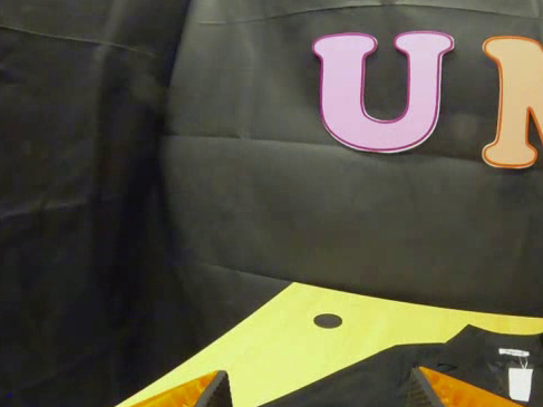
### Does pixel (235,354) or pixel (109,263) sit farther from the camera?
Pixel (109,263).

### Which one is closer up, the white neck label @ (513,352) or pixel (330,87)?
The white neck label @ (513,352).

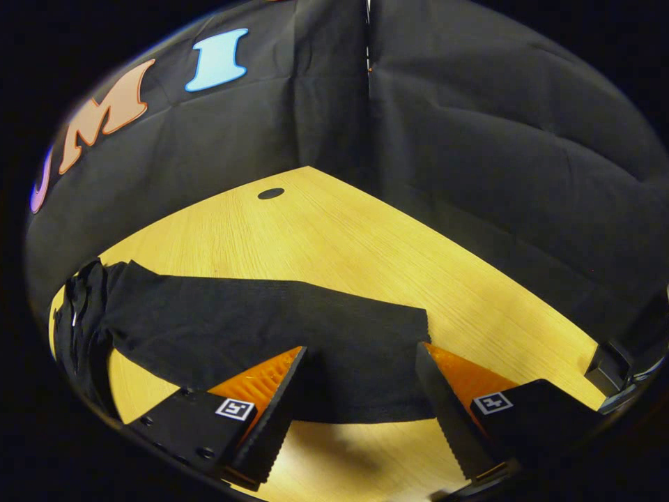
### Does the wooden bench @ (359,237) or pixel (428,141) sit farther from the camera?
Pixel (428,141).

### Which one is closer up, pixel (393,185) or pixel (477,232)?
Pixel (477,232).

